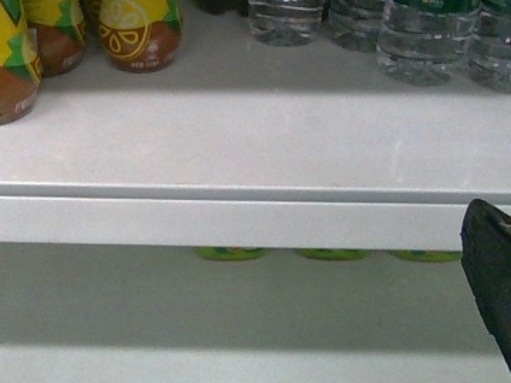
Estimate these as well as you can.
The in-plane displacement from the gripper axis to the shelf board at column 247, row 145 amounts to 0.042 meters right and 0.141 meters down.
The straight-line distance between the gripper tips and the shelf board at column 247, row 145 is 0.277 meters.
